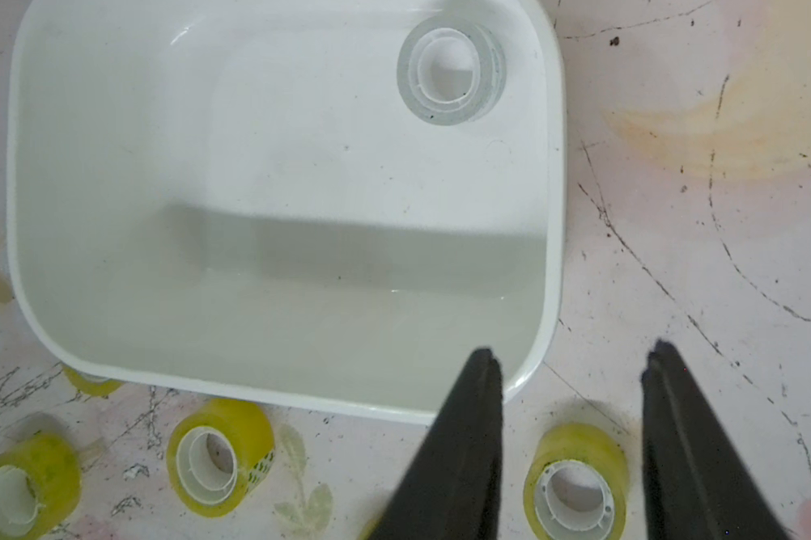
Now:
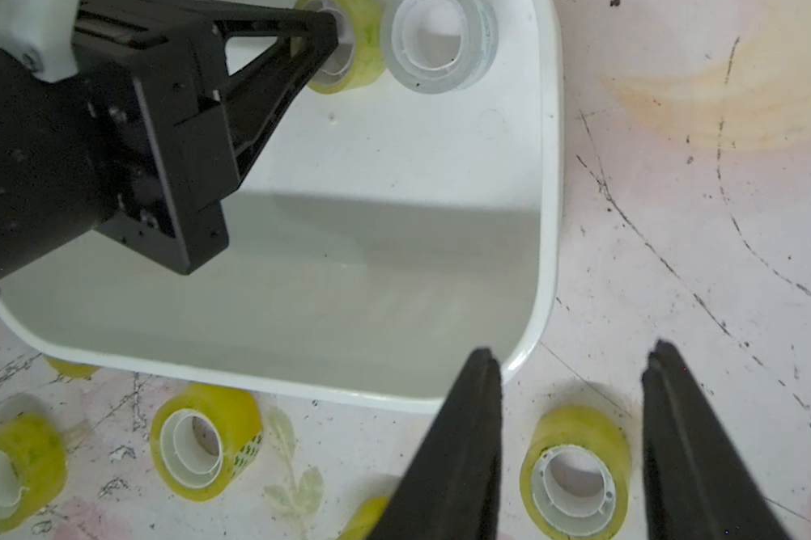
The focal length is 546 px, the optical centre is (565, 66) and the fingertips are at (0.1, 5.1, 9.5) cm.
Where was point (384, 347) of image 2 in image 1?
[395, 363]
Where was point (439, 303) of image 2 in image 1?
[448, 323]
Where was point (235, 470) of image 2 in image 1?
[249, 487]
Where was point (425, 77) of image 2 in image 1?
[438, 109]
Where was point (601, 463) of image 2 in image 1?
[601, 478]
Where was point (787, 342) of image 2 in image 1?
[776, 361]
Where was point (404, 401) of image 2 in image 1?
[412, 413]
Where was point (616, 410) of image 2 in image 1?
[615, 427]
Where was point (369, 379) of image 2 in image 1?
[379, 393]
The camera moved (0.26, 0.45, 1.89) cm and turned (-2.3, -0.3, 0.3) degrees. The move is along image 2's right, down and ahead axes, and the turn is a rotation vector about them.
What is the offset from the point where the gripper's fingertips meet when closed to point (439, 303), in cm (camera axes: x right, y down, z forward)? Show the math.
Same point in image 1: (448, 323)
Lens distortion: small
Corrected for the turn = (448, 323) rotated by (2.3, 0.3, -0.3) degrees = (454, 297)
Disparity in x = 454 - 439 = 15 px
Pixels from centre = 454 - 565 = -111 px
Depth = (focal length · move right - pixels from centre · move ahead) / disparity = (546 · 0.26 - (-111) · 1.89) / 15 = (141.96 - (-209.79)) / 15 = 351.75 / 15 = 23.4 cm
Right of the camera ≈ -5.5 cm
Down from the camera ≈ 9.6 cm
Offset = (right, down, depth) - fingertips = (-5.5, 9.6, 23.4) - (0.1, 5.1, 9.5) = (-5.6, 4.5, 13.9) cm
Between the fingers? no
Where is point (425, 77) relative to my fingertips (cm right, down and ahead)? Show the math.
Same point in image 1: (438, 109)
Lens distortion: small
Corrected for the turn = (438, 109) rotated by (2.3, 0.3, -0.3) degrees = (441, 88)
Disparity in x = 441 - 425 = 16 px
Pixels from centre = 441 - 565 = -124 px
Depth = (focal length · move right - pixels from centre · move ahead) / disparity = (546 · 0.26 - (-124) · 1.89) / 16 = (141.96 - (-234.36)) / 16 = 376.32 / 16 = 23.5 cm
Right of the camera = (x - centre x) · depth / focal length = (425 - 565) · 23.5 / 546 = -6.0 cm
Down from the camera = (y - centre y) · depth / focal length = (77 - 66) · 23.5 / 546 = 0.5 cm
Offset = (right, down, depth) - fingertips = (-6.0, 0.5, 23.5) - (0.1, 5.1, 9.5) = (-6.1, -4.6, 14.0) cm
Between the fingers? no
